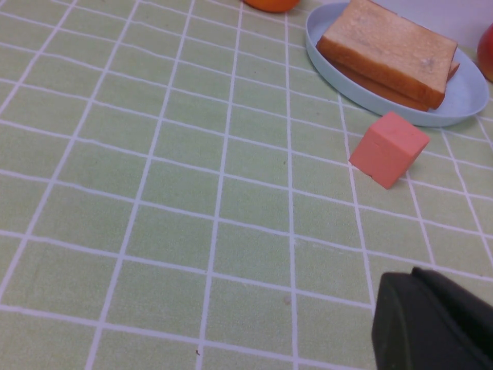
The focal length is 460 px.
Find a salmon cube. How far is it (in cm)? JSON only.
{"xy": [388, 148], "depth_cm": 31.1}
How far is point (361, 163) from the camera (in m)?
0.326
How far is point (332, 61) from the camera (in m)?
0.405
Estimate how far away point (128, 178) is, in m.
0.265
